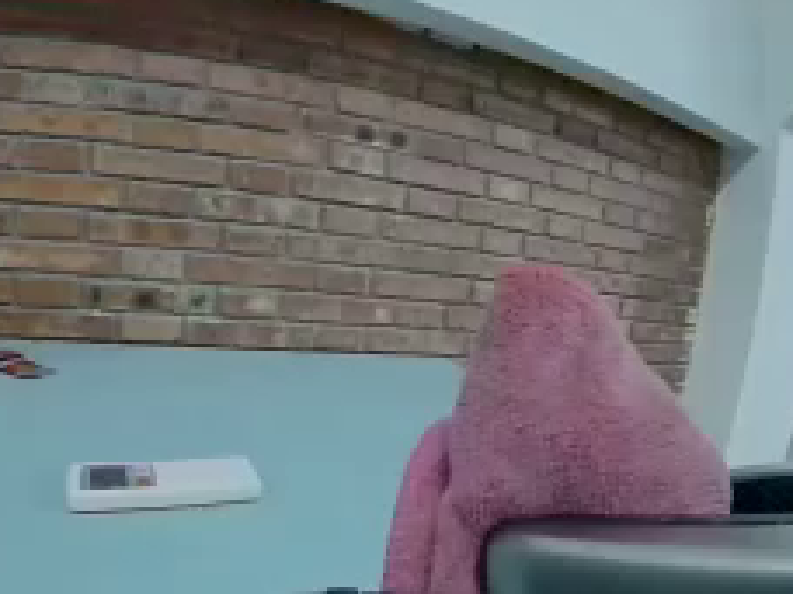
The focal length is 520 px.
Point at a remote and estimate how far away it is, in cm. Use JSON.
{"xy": [227, 477], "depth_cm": 42.9}
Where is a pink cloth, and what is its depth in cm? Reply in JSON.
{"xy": [561, 429], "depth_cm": 11.0}
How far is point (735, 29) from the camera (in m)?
1.10
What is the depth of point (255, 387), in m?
0.74
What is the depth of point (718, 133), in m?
1.18
